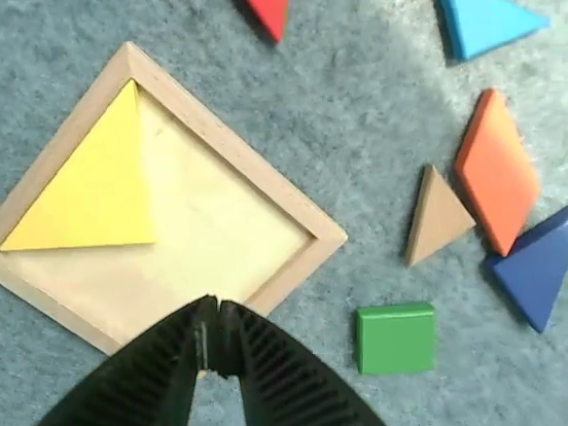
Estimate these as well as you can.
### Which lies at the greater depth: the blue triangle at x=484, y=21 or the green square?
the green square

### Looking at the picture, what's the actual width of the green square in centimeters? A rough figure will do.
4cm

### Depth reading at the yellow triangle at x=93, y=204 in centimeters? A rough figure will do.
20cm

